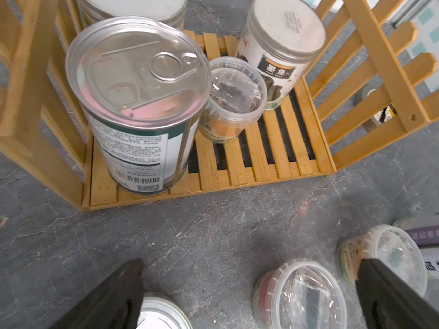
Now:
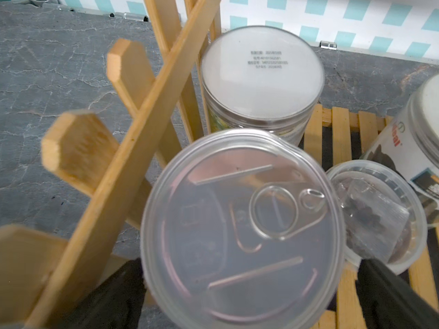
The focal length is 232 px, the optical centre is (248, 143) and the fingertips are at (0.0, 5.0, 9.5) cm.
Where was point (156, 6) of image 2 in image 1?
out of view
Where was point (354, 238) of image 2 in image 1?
[227, 105]
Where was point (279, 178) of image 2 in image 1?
[166, 48]
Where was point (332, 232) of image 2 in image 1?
[203, 74]
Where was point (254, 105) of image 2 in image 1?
[131, 10]
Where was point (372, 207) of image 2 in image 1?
[236, 86]
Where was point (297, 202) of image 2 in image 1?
[180, 61]
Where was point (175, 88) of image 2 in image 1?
out of view
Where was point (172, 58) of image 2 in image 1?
out of view
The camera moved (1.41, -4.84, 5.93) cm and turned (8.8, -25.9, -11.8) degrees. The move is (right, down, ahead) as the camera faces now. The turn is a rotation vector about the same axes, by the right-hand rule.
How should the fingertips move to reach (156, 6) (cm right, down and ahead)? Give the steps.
Match in image 1: out of view, so can't triangulate
Depth by eye ≈ 10.1 cm
Right of the camera ≈ -4.0 cm
Down from the camera ≈ -5.6 cm
Offset = (right, down, depth) − fingertips = (-4.0, -5.6, 10.1) − (0.0, 5.0, 9.5) = (-4.0, -10.6, 0.6) cm
If I closed now, would that point be between the fingertips? no
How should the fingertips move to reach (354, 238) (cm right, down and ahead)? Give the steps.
Match in image 1: (227, 105)
Lens distortion: small, but non-square pixels can throw off triangulation
Depth by eye ≈ 14.3 cm
Right of the camera ≈ 6.6 cm
Down from the camera ≈ 5.5 cm
Offset = (right, down, depth) − fingertips = (6.6, 5.5, 14.3) − (0.0, 5.0, 9.5) = (6.6, 0.5, 4.8) cm
If I closed now, would that point be between the fingertips? no
